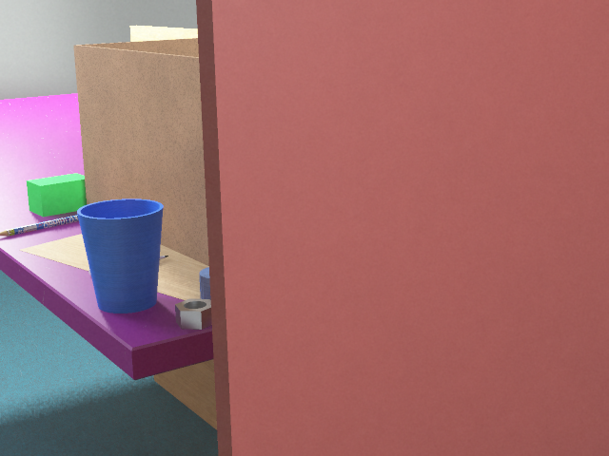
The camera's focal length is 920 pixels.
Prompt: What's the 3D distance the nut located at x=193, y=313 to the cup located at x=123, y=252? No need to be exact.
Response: 3 inches

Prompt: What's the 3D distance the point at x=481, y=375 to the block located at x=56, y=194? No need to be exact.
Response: 27 inches

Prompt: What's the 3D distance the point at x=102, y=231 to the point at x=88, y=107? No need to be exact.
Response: 16 inches

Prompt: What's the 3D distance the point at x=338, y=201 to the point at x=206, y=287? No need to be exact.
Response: 11 inches

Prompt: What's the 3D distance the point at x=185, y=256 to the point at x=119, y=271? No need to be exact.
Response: 8 inches

